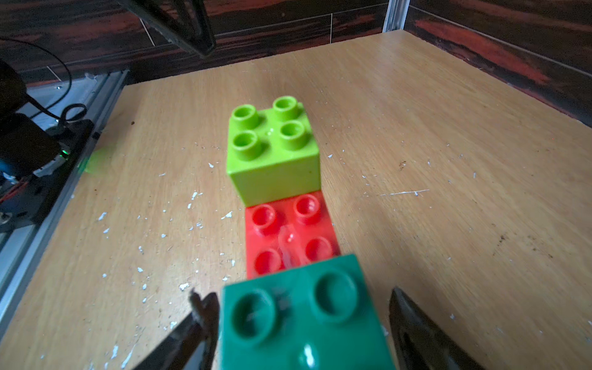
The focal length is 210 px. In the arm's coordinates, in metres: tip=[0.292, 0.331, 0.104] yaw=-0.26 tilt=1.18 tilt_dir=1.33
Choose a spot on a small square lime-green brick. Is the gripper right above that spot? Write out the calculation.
Small square lime-green brick: pixel (272, 159)
Going straight down, the gripper lands at: (306, 334)
Offset right in the image ≈ -0.007 m
Offset up in the image ≈ 0.026 m
Image right, in the arm's axes = (cos(yaw), sin(yaw)) = (cos(-0.26), sin(-0.26)) = (0.966, -0.257)
Image up, in the arm's axes = (-sin(yaw), cos(yaw)) = (0.257, 0.966)
Move = offset right × image right + offset up × image up = -0.007 × (0.966, -0.257) + 0.026 × (0.257, 0.966) = (0.000, 0.027) m
New position = tip + move = (0.292, 0.331) + (0.000, 0.027) = (0.292, 0.358) m
Distance to move = √(0.000² + 0.027²) = 0.027 m
Lined up (within 0.02 m)? 0.027 ≥ 0.02, so no
